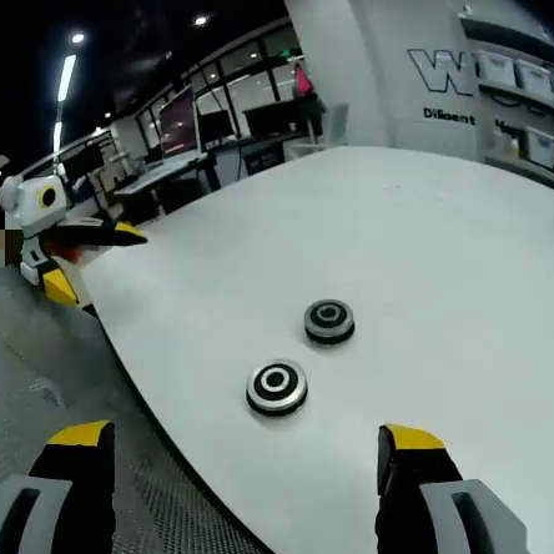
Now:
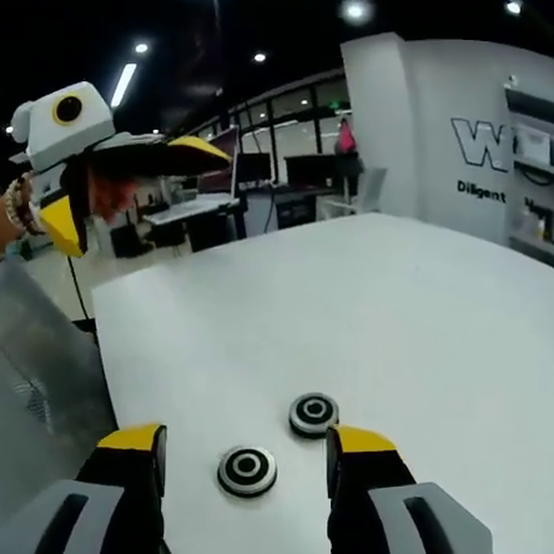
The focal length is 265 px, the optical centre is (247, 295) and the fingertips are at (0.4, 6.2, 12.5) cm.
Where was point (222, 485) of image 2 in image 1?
[253, 407]
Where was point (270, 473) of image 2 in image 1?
[300, 384]
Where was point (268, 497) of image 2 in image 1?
[303, 411]
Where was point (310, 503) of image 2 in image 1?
[345, 413]
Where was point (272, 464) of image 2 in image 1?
[301, 375]
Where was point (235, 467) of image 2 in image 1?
[263, 383]
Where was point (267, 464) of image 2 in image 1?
[296, 376]
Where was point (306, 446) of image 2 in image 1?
[326, 352]
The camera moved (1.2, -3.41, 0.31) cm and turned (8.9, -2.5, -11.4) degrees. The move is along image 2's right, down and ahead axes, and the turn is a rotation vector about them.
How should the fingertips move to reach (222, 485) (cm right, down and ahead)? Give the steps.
Match in image 1: (253, 407)
Lens distortion: too large to triangulate
Depth ≈ 15.9 cm
Right of the camera ≈ -1.8 cm
Down from the camera ≈ 14.1 cm
From the fingertips = (right, down, depth) − fingertips = (-1.8, 14.1, 15.9) − (0.4, 6.2, 12.5) = (-2.2, 7.9, 3.4) cm
Is that point where the fingertips would close? no
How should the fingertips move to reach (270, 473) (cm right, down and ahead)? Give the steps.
Match in image 1: (300, 384)
Lens distortion: too large to triangulate
Depth ≈ 15.8 cm
Right of the camera ≈ 1.6 cm
Down from the camera ≈ 12.7 cm
From the fingertips = (right, down, depth) − fingertips = (1.6, 12.7, 15.8) − (0.4, 6.2, 12.5) = (1.2, 6.5, 3.3) cm
Is that point where the fingertips would close? no
